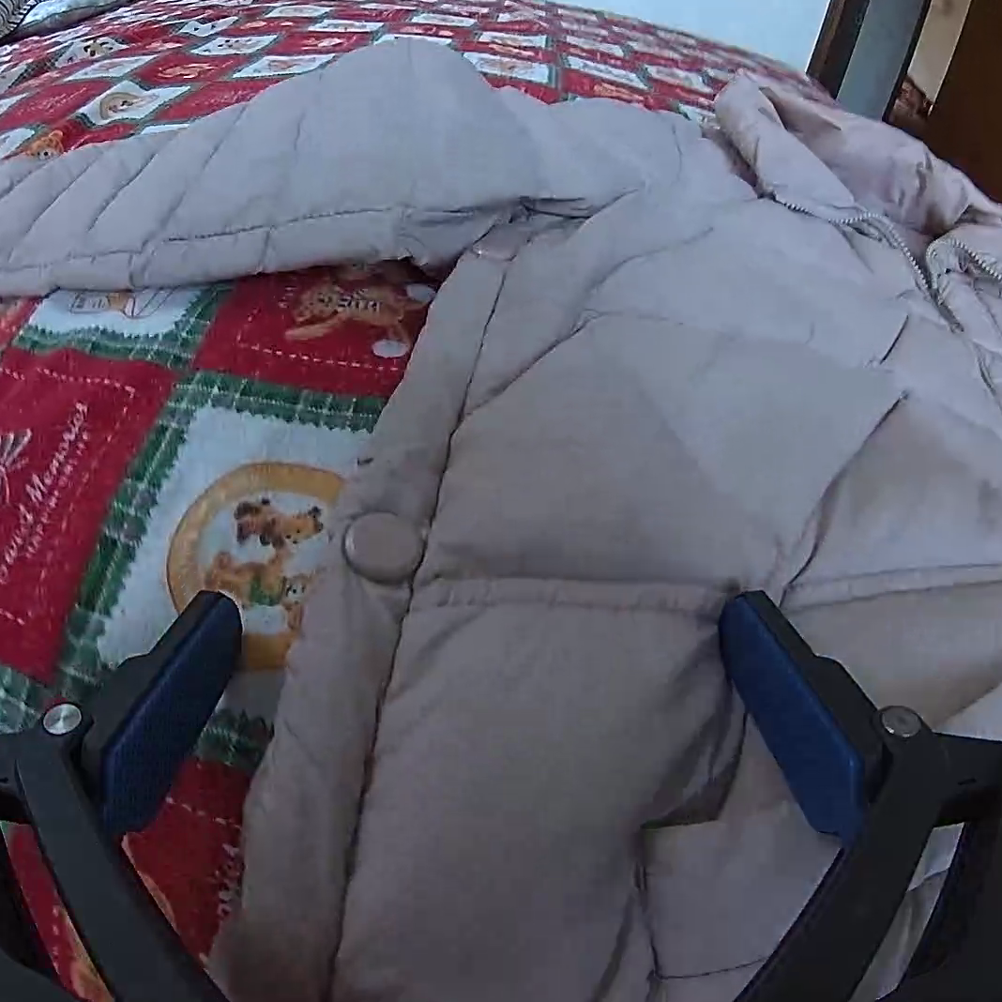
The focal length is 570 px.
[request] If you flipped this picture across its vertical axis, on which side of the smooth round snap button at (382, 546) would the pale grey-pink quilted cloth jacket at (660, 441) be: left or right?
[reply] left
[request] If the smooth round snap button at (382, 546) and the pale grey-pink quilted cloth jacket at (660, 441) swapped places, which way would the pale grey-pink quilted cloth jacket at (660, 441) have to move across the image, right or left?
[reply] left
